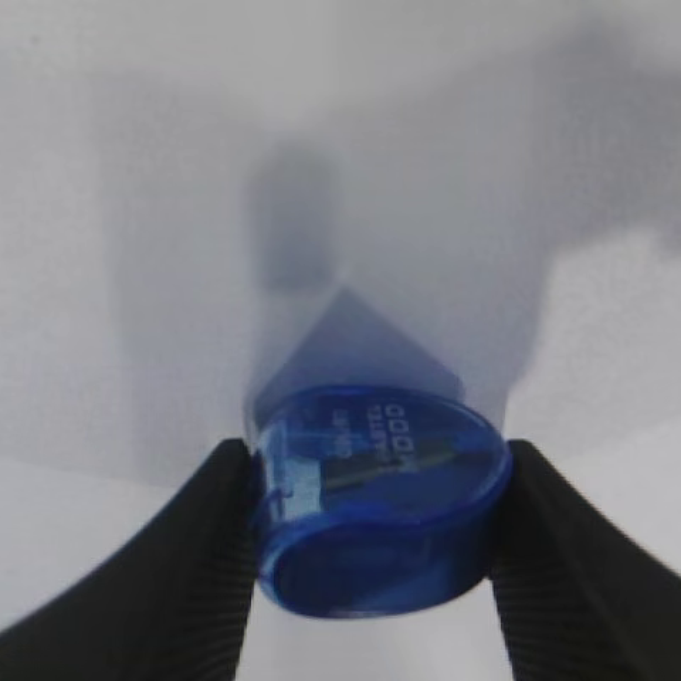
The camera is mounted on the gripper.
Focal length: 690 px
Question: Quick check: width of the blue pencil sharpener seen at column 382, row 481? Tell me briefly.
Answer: Best guess: 1.3 in.

